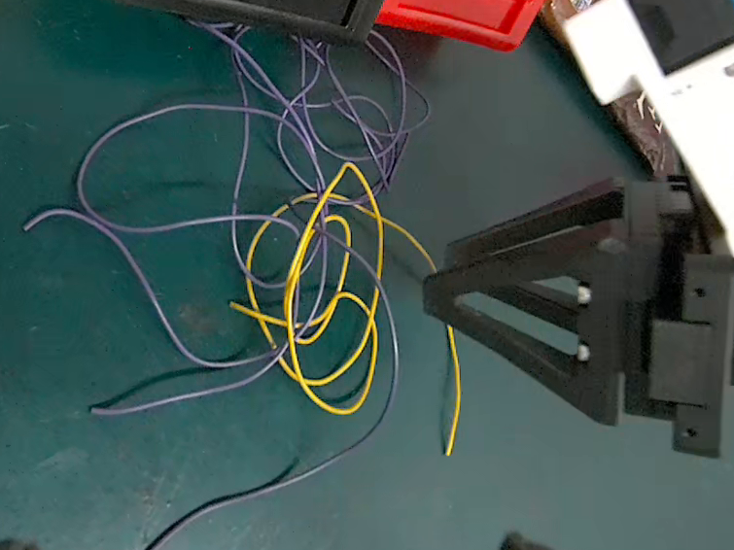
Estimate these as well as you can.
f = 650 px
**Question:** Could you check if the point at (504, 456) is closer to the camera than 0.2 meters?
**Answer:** No

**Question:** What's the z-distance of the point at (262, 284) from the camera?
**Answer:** Around 0.264 meters.

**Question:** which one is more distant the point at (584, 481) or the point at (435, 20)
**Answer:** That's the point at (584, 481).

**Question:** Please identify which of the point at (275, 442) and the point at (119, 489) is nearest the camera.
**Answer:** Pretty sure it's the point at (119, 489).

